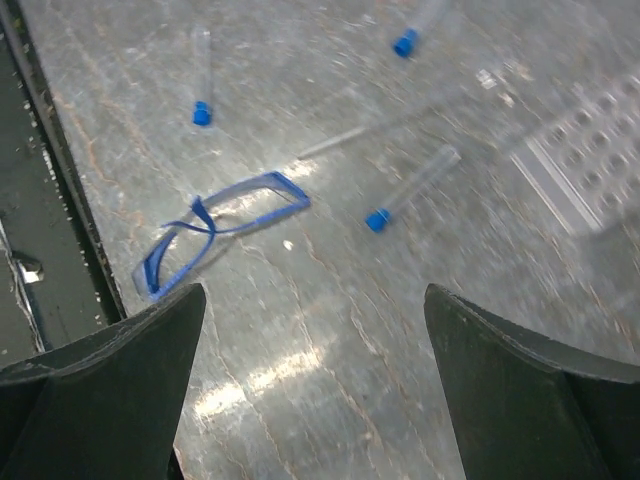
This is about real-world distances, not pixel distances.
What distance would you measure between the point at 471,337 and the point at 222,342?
24.6 cm

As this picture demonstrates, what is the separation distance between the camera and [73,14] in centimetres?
35.5

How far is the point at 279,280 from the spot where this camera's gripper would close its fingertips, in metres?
0.165

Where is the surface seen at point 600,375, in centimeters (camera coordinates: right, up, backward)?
(4.6, -2.2, -6.3)

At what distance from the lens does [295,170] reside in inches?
12.43

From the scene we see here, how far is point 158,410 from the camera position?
10.7cm

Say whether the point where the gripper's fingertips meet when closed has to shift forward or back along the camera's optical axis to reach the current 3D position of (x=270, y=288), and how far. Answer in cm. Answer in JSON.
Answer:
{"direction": "forward", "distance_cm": 16.2}

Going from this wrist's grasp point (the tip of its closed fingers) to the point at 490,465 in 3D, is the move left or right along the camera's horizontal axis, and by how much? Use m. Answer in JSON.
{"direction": "right", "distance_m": 0.044}

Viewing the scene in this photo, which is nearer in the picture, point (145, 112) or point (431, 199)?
point (431, 199)

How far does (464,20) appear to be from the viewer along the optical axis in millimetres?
306

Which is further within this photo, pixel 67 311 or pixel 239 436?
pixel 67 311

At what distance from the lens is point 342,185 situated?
0.310m

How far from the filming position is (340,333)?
302 mm

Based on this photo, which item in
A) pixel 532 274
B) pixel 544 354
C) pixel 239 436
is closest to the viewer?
pixel 544 354

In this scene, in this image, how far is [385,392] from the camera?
294 mm

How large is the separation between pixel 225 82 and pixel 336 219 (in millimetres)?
151

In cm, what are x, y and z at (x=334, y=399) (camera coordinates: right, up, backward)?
(1.3, -12.1, -29.8)

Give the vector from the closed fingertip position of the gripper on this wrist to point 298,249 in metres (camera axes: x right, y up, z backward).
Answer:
(-0.014, 0.014, -0.162)

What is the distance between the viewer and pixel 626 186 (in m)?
0.253

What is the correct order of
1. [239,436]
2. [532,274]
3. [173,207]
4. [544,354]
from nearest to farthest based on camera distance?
[544,354]
[532,274]
[239,436]
[173,207]

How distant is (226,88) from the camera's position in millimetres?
329

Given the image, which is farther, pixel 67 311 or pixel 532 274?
pixel 67 311

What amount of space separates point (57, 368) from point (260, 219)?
0.804ft

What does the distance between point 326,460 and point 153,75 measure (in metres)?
0.349

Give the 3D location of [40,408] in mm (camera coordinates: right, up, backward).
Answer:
(-44, -27, -62)

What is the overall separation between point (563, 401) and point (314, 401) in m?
0.257
